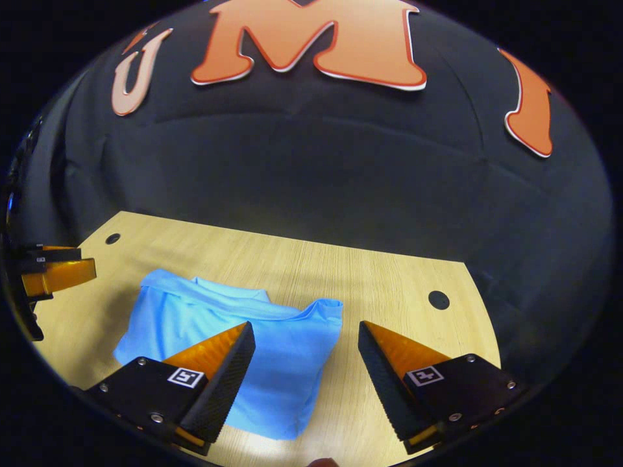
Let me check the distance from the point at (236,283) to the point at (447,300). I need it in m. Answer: 0.402 m
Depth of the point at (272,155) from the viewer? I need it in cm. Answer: 31.5 cm
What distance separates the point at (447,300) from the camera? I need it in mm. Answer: 326 mm
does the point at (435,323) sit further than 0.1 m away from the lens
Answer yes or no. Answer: yes
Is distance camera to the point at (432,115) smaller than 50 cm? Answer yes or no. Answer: yes
